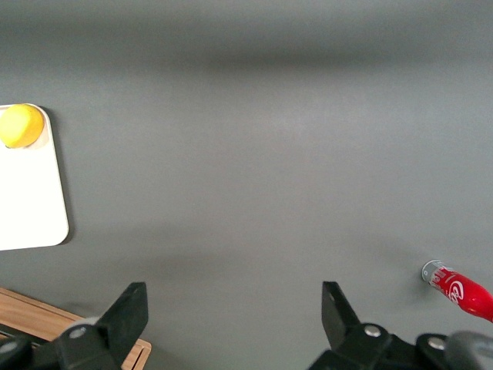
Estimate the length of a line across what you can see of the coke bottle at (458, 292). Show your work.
Real size: about 5.3 cm
Endpoints: (453, 302), (468, 277)
Size in the image = sqrt((468 - 453)^2 + (302 - 277)^2) = 29 px
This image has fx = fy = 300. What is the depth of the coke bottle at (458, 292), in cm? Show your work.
Depth = focal length * real size / size in the image = 300 * 5.3 / 29 = 54.8 cm
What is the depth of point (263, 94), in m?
0.55
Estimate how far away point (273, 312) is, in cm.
60.4
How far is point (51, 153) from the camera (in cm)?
55.0
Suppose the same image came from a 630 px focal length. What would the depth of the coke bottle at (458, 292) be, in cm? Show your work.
Depth = focal length * real size / size in the image = 630 * 5.3 / 29 = 115.1 cm
